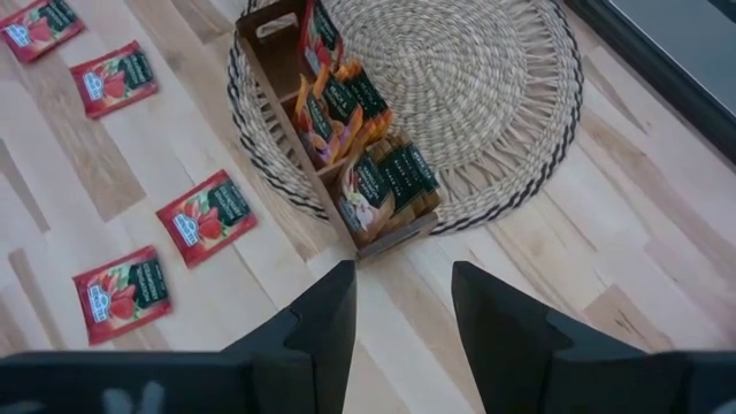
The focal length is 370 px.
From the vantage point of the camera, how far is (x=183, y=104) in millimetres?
385

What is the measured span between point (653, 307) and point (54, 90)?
63.1cm

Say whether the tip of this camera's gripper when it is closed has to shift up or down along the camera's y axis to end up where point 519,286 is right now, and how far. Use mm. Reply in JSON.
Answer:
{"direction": "down", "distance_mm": 52}

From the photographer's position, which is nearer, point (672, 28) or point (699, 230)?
point (699, 230)

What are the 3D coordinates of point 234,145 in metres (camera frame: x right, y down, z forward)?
(-0.136, -0.065, 0.374)

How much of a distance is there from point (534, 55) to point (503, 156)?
122 mm

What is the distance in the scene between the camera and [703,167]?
36.9cm

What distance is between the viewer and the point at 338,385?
7.7 centimetres

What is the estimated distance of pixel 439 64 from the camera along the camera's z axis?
15.38 inches

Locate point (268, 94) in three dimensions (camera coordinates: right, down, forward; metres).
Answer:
(-0.089, -0.101, 0.328)

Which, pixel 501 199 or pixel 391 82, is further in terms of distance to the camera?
pixel 391 82

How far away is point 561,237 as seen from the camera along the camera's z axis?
1.154ft

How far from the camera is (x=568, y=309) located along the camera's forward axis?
336mm

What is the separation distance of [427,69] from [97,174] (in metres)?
0.349

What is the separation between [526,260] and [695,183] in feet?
0.631

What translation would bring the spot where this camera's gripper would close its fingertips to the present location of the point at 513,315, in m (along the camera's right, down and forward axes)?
(0.017, 0.002, -0.038)

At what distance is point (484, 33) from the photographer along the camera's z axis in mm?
402

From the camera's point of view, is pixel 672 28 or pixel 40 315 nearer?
pixel 40 315

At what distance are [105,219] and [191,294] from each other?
0.116m

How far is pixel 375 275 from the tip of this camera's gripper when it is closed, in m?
0.237

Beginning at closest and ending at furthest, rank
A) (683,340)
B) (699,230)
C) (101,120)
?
1. (683,340)
2. (699,230)
3. (101,120)

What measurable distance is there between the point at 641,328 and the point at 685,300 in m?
0.052

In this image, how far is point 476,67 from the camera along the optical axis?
15.39 inches

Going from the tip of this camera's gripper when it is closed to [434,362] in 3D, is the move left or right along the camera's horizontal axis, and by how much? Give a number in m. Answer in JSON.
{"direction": "right", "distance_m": 0.046}

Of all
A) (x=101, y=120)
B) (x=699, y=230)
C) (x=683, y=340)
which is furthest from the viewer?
(x=101, y=120)

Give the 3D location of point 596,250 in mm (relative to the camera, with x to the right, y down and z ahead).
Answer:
(214, 38, 349)

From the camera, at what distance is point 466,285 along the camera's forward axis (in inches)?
3.61
